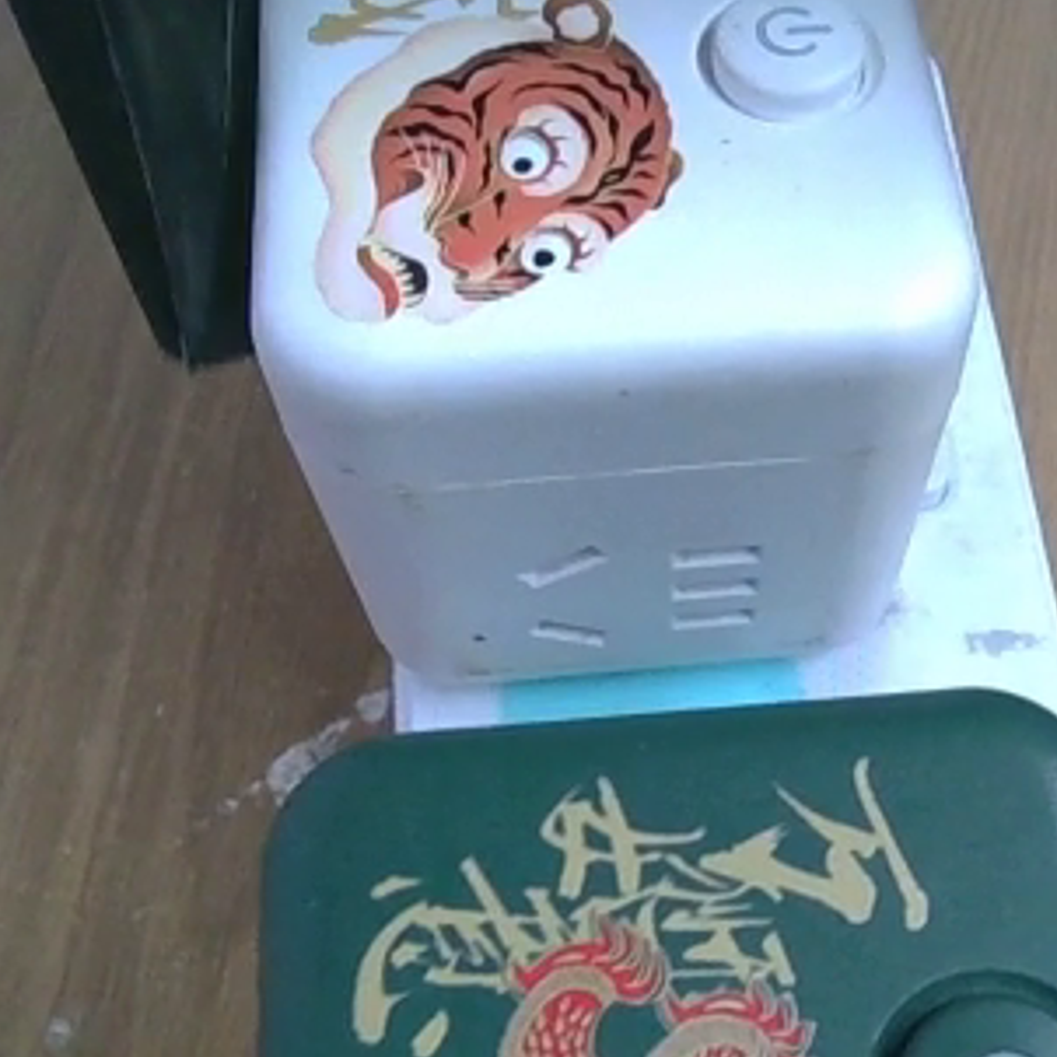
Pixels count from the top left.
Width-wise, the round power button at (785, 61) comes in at 1.3 cm.
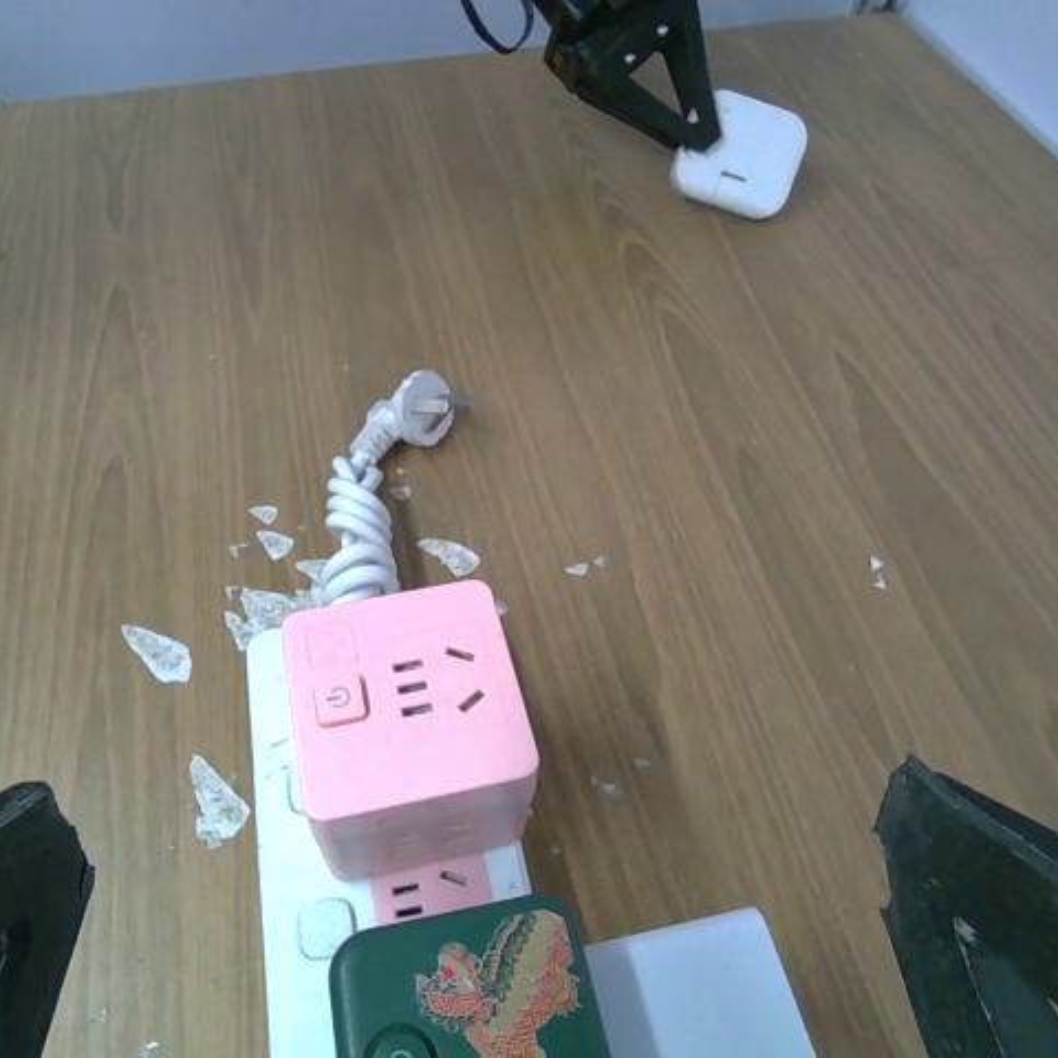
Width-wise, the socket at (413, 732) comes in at 5.8 cm.
